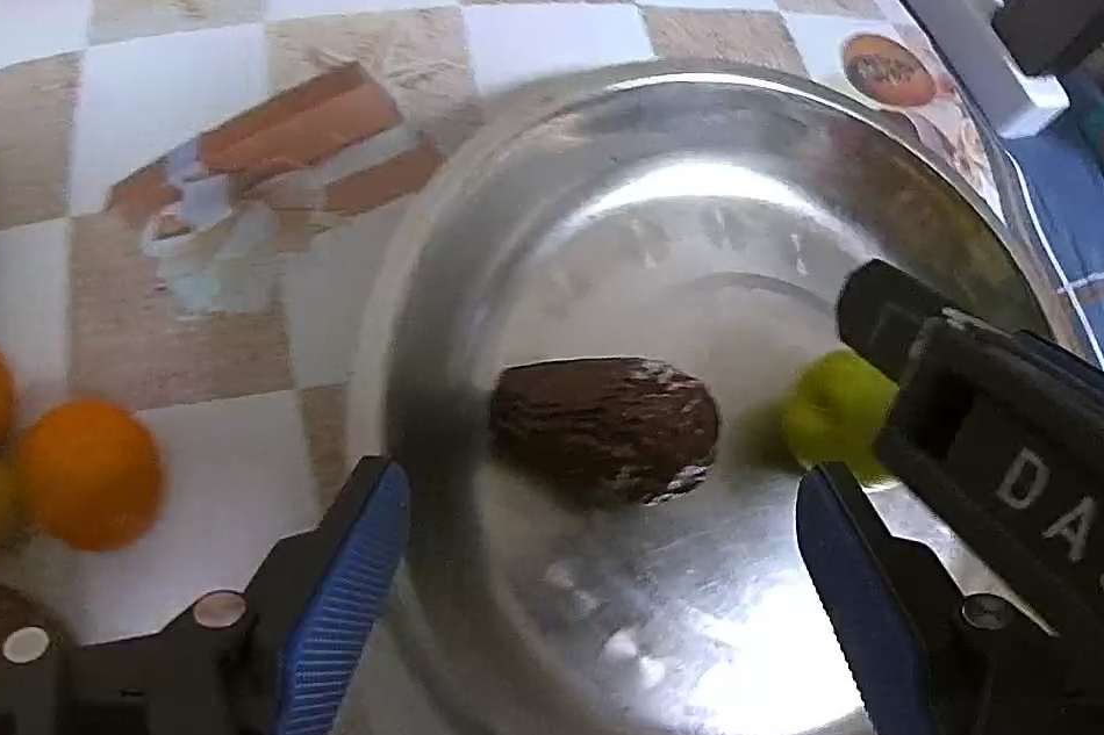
(1) Suppose the green fruit at (831, 417) gets bumped leftward in the photo. Does that move it toward the centre?
1: no
2: yes
Solution: 2: yes
(2) Tap the green fruit at (831, 417) on its side nearest the brown fruit at (613, 427). Does it scoot right or left as the camera sees it?
1: right
2: left
Solution: 1: right
